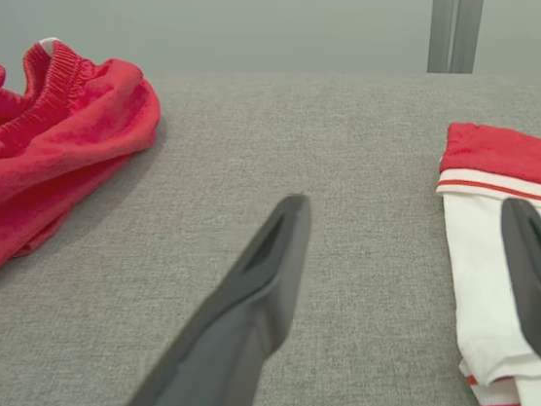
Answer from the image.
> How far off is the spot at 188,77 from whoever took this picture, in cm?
46.6 centimeters
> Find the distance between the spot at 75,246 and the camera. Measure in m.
0.279 meters
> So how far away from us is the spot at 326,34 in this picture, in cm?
72.3 centimeters
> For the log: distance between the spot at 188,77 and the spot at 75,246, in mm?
234 millimeters
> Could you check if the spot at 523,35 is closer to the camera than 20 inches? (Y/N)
N
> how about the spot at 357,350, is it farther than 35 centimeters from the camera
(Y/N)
N
